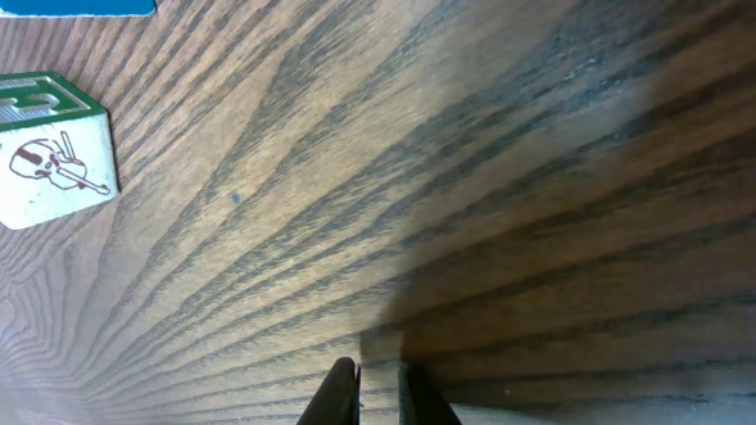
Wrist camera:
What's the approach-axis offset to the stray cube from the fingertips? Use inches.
1.4 inches

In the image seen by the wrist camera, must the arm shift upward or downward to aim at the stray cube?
Up

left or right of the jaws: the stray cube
Left

